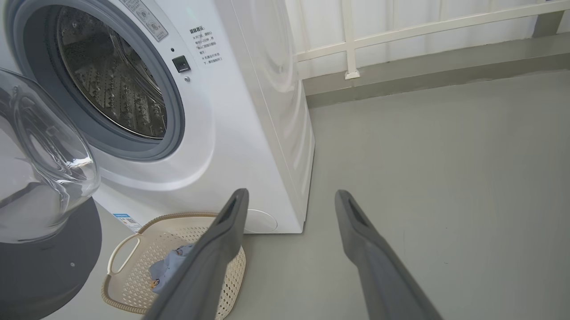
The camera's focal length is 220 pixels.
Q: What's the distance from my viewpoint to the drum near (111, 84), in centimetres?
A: It's 55.2 centimetres away.
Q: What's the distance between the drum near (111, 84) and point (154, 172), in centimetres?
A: Close to 27.0 centimetres.
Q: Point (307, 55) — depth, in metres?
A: Looks like 0.991 metres.
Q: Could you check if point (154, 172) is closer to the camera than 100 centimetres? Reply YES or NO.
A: YES
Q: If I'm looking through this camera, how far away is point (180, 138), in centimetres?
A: It's 42.5 centimetres away.
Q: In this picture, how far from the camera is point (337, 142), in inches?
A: 32.3 inches or so.
